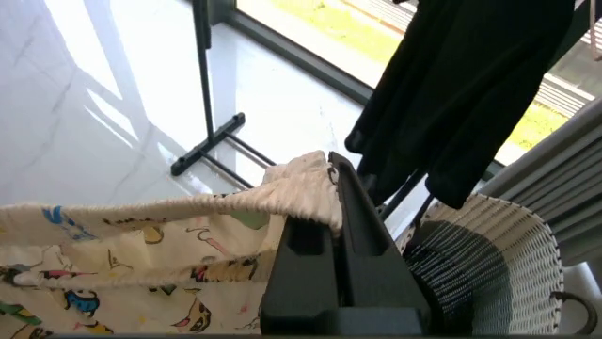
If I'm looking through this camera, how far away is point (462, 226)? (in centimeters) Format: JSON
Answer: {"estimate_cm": 90.4}
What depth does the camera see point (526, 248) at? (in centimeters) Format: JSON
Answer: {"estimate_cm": 80.9}
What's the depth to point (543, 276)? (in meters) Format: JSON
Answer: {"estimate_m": 0.728}
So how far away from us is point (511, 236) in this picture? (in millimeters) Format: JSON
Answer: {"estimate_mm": 845}
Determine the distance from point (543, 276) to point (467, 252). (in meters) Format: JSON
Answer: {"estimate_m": 0.225}
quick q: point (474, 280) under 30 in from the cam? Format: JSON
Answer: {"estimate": false}
